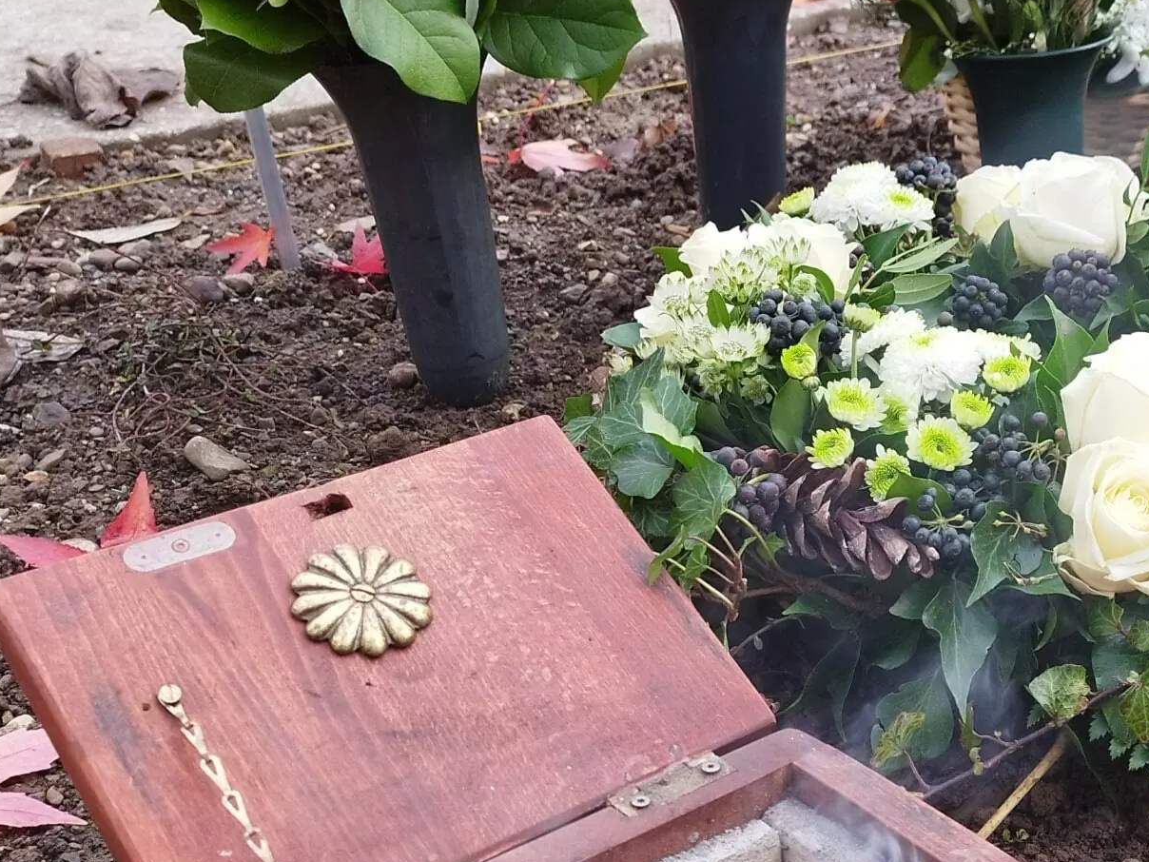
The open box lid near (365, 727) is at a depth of 64 cm.
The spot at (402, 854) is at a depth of 62 cm.
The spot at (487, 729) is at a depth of 66 cm.
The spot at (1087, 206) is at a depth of 92 cm.
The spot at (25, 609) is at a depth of 63 cm.
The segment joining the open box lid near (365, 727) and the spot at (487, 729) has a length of 3 cm.
